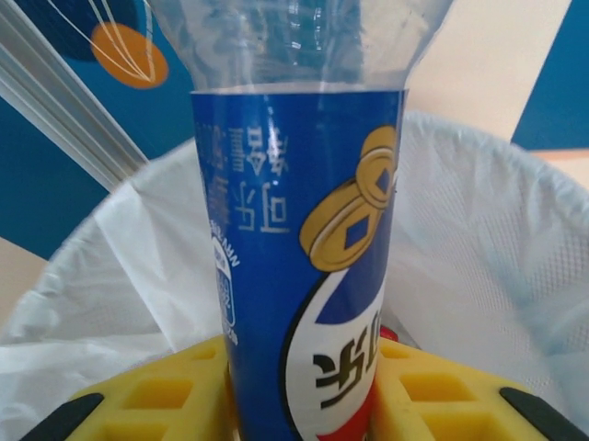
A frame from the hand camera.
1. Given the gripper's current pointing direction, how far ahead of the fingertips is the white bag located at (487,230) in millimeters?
98
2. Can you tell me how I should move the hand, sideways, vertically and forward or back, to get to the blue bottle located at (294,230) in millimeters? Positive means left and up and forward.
[1, 50, -26]
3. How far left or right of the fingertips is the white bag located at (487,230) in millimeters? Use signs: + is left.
-98
